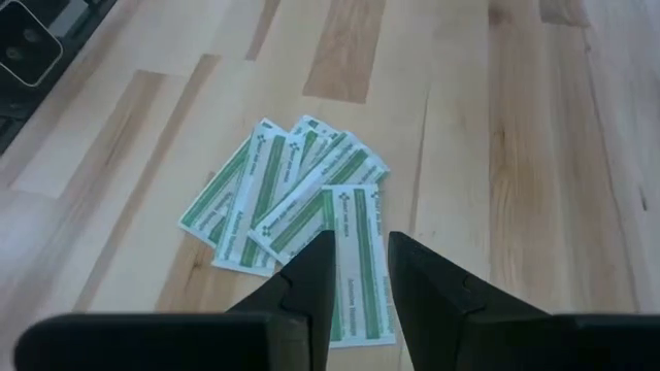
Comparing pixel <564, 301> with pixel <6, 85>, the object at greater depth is pixel <6, 85>.
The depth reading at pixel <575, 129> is 23.0 centimeters.
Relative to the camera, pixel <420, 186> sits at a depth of 21.2 centimeters.
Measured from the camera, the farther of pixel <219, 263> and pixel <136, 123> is pixel <136, 123>.
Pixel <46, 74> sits 24.9 centimeters from the camera.
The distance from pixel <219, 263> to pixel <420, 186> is 13.0 centimeters.
